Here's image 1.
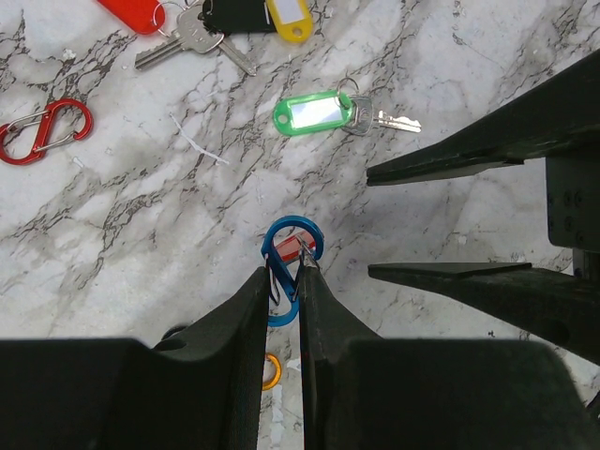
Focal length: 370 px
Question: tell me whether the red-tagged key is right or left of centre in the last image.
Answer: left

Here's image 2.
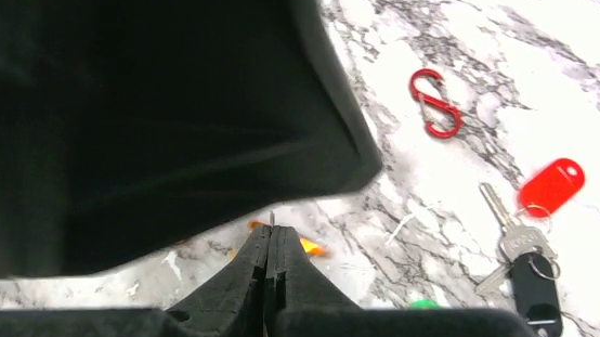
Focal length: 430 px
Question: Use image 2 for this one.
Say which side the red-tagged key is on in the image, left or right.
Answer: right

